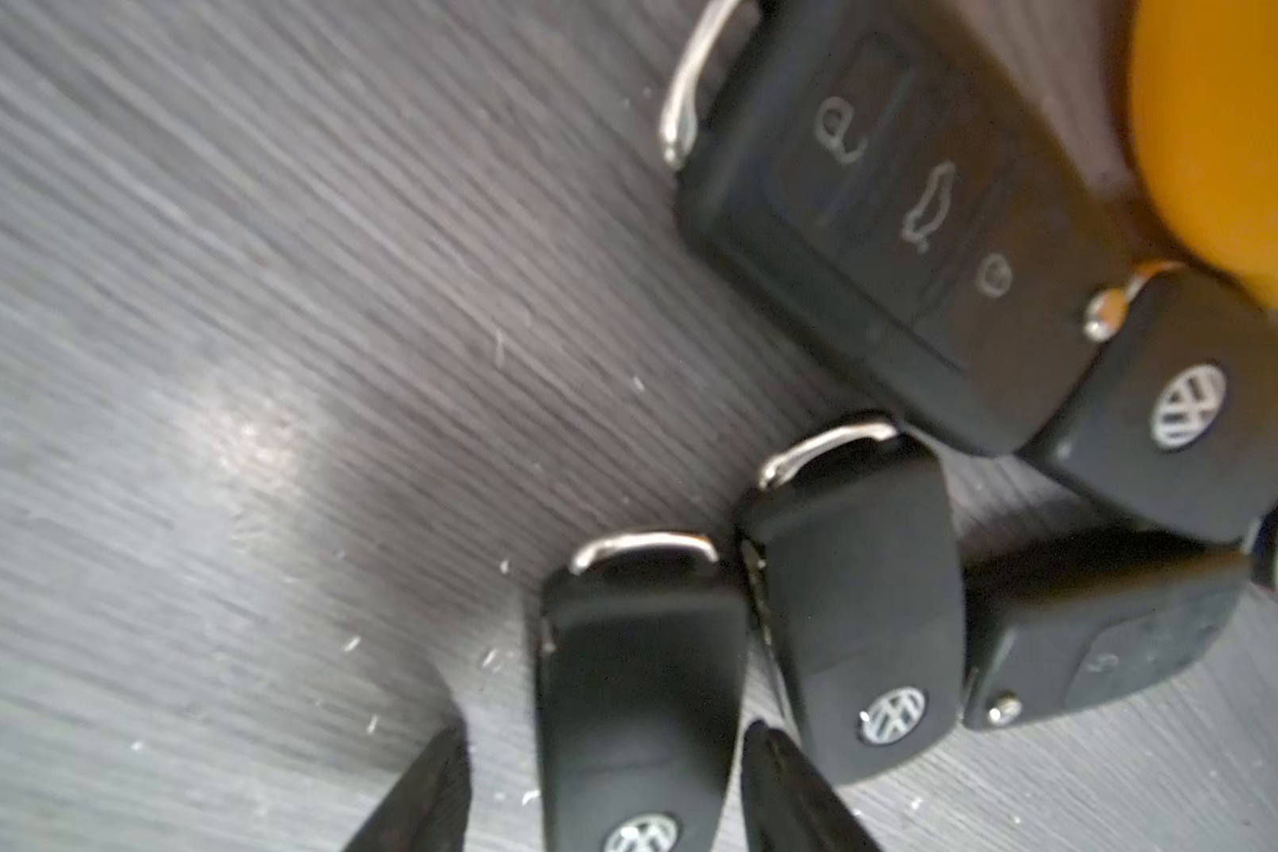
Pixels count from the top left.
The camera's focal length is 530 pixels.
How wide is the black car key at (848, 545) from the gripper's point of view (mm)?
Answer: 32mm
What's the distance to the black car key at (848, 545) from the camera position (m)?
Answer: 0.077m
